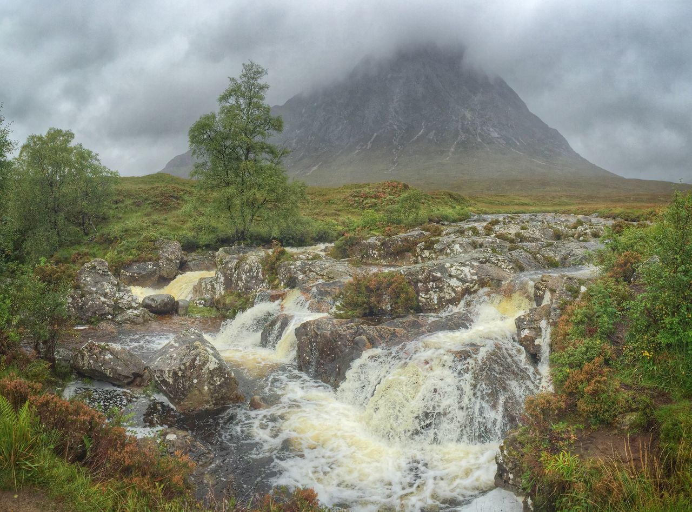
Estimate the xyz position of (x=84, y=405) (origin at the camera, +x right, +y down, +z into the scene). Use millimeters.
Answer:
(-6053, 3468, 8250)

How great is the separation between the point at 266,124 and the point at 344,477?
34220mm

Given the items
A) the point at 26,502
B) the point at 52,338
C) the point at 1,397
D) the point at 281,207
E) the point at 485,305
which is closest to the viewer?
the point at 26,502

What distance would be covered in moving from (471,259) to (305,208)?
4604cm

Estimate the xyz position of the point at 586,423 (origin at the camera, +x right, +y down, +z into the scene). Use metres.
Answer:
(5.80, 4.04, 8.58)

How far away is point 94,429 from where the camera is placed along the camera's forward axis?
7.83 meters

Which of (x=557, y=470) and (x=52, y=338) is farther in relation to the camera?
(x=52, y=338)

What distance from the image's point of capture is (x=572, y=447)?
7797 millimetres

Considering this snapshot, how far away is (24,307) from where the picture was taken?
41.8 feet

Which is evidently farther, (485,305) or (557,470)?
(485,305)

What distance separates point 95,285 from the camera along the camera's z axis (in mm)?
24328

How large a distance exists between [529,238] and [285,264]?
20057mm

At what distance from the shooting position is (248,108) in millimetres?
36125

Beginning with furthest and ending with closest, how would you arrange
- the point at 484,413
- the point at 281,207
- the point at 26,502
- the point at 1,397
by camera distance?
the point at 281,207 → the point at 484,413 → the point at 1,397 → the point at 26,502

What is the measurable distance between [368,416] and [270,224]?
88.7ft

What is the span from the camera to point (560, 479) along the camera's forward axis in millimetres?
7098

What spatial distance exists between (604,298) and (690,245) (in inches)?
138

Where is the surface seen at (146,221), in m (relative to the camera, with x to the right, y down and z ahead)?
(-26.33, -4.50, 47.09)

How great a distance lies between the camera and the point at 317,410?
13.3m

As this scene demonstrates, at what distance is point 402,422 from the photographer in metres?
11.7

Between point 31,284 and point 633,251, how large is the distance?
23206 mm

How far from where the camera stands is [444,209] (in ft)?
171
